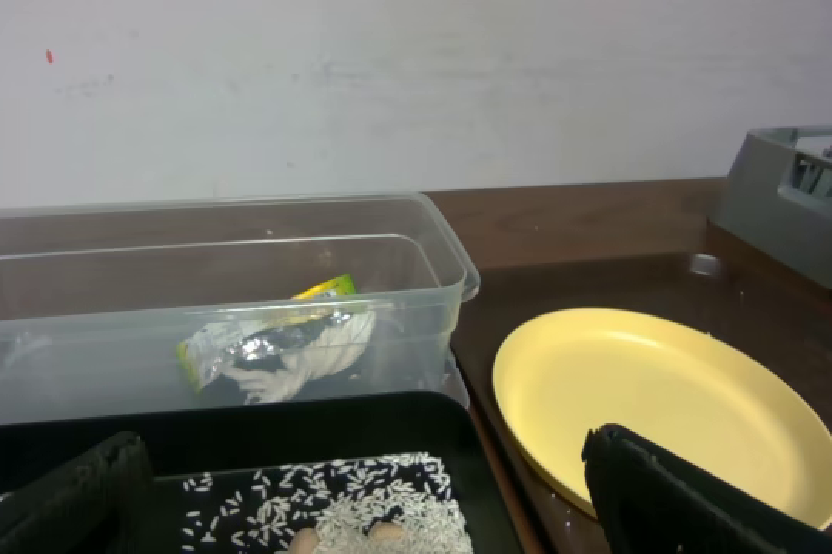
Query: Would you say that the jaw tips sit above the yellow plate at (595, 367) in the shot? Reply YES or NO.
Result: NO.
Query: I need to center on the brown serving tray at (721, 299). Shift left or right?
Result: Right.
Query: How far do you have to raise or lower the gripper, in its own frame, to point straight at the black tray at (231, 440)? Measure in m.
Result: 0.121 m down.
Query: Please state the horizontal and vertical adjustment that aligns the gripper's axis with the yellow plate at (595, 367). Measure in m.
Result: 0.161 m right, 0.136 m down.
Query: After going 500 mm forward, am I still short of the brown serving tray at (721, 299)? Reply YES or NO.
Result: NO.
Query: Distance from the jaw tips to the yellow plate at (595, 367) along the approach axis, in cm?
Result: 21.4 cm.
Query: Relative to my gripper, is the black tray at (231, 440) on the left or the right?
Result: Left.
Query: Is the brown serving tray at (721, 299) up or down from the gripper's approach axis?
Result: Down.
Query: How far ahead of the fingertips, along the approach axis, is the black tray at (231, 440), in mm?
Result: 128 mm.
